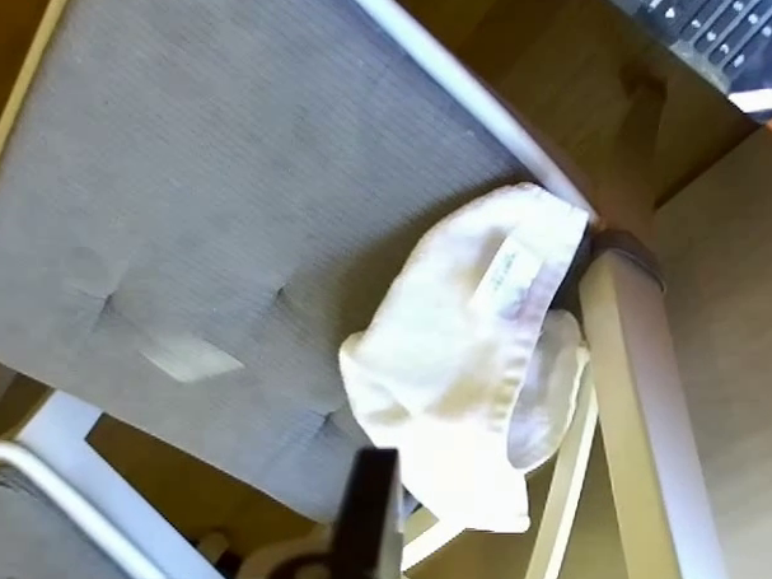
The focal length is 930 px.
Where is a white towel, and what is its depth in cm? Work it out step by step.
Pixel: (457, 346)
Opposite edges: (410, 493), (539, 187)
Apparent span = √((539 - 410)² + (493 - 187)²) = 332 px
Actual span ≈ 22.9 cm
Depth = focal length · actual span / apparent span = 930 · 22.9 / 332 = 64.1 cm
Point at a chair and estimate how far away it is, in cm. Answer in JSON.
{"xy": [220, 167], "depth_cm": 63.4}
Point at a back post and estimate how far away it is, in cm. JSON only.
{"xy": [660, 448], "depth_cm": 49.7}
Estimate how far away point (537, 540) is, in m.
0.596
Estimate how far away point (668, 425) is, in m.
0.524
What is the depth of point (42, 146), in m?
0.630
